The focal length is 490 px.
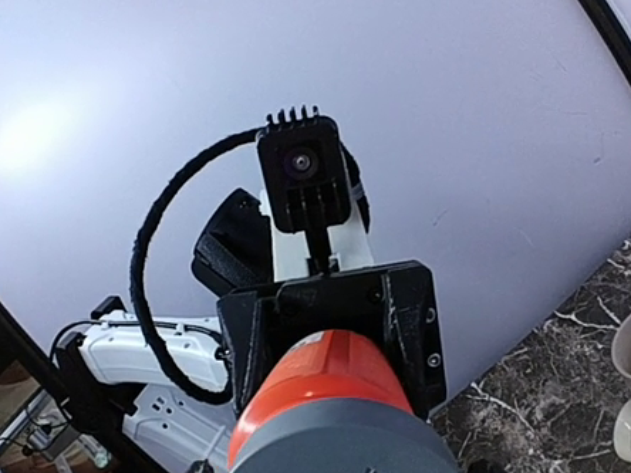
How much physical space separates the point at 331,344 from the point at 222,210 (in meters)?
0.173

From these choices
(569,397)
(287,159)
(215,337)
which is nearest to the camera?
(287,159)

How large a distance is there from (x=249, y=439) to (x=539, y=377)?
58.5 cm

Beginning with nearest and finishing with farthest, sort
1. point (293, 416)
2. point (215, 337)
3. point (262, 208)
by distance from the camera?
point (293, 416)
point (262, 208)
point (215, 337)

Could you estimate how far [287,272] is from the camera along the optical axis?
0.236 metres

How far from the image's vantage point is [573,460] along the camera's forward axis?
0.421 meters

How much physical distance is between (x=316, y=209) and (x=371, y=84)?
46.6cm

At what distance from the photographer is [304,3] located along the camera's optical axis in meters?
0.602

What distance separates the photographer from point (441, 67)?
63.2cm

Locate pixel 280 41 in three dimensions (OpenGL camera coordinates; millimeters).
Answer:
(-48, 257, -608)

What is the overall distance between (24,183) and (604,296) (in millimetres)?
829

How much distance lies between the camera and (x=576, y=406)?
47.9 cm

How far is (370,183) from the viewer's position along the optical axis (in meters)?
0.650

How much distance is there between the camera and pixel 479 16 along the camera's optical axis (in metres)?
0.624

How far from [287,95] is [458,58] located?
24.5 centimetres

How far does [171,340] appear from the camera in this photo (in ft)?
1.276

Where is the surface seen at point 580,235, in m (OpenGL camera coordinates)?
(0.415, 0.003, -0.686)

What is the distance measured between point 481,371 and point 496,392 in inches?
4.18

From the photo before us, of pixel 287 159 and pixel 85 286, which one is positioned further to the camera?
pixel 85 286

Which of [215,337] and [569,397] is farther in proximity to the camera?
[569,397]

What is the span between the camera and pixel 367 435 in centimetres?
7.9

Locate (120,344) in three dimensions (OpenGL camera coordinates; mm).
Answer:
(-180, -98, -415)
